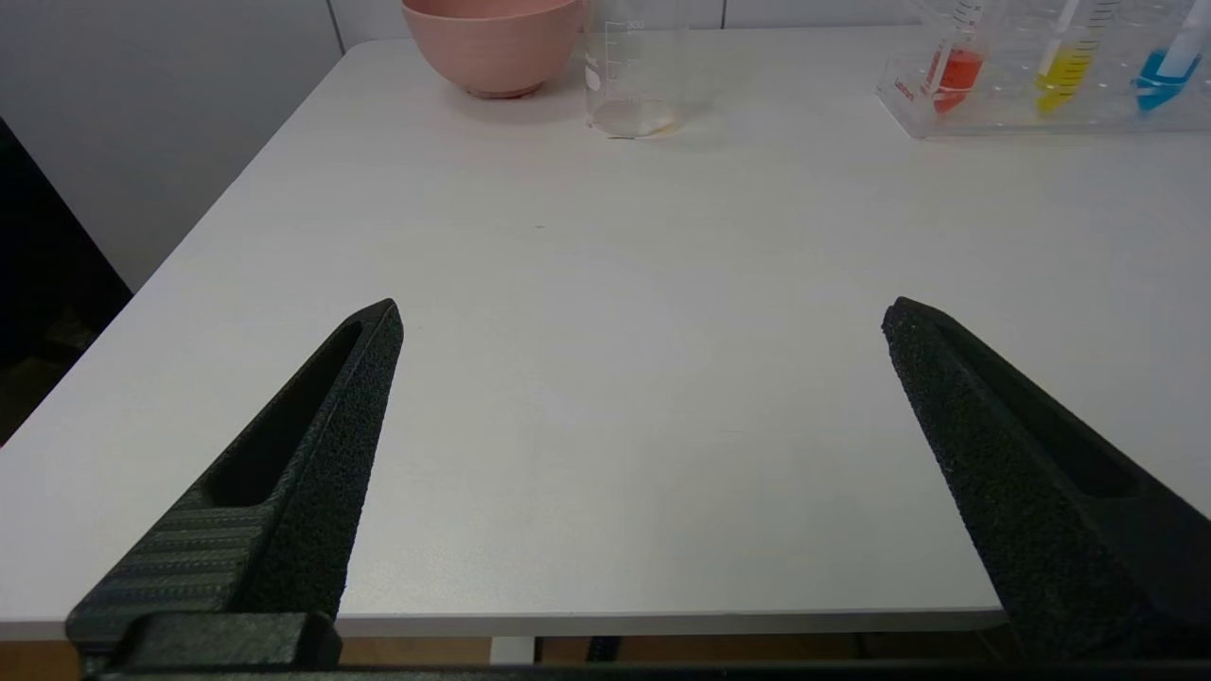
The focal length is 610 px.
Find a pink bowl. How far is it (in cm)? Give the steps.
Position in the image: (498, 43)
Opposite edges: (420, 49), (571, 49)
Size in pixels = 571 - 420 = 151 px
True size ≈ 11.9 cm
Depth = focal length · true size / size in pixels = 610 · 11.9 / 151 = 48.1 cm
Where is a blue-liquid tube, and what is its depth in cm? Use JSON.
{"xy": [1170, 67], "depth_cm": 42.0}
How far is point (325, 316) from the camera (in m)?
0.325
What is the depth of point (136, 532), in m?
0.239
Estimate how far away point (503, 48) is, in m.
0.456
